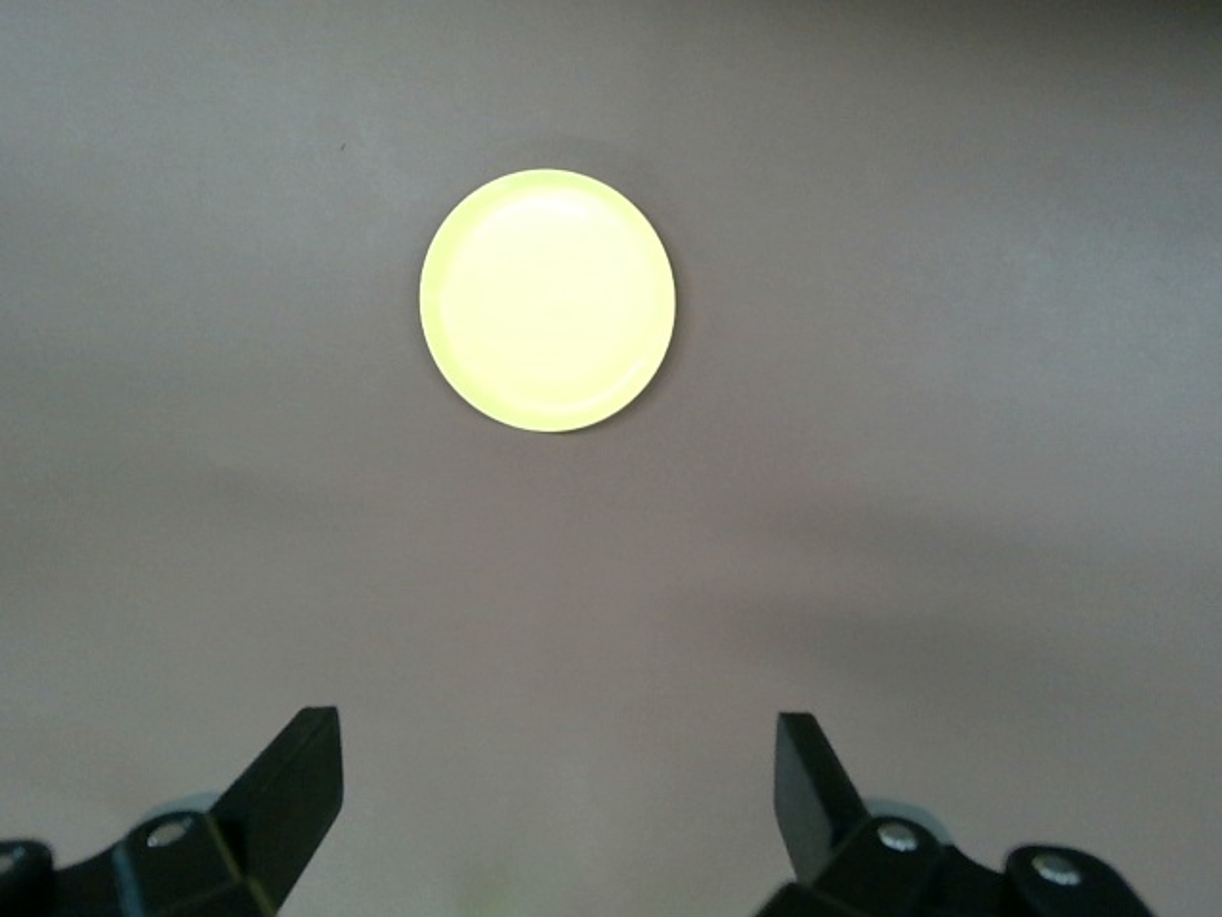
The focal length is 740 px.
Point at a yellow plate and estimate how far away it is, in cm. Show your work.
Pixel: (545, 281)
Opposite edges: (547, 170), (547, 430)
Size in pixels = 430 - 170 = 260 px
True size: about 18.6 cm
Distance from the camera = focal length * true size / size in pixels = 740 * 18.6 / 260 = 52.9 cm
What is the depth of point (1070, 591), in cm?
56.6
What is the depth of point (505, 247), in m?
0.54
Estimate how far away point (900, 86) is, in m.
0.51
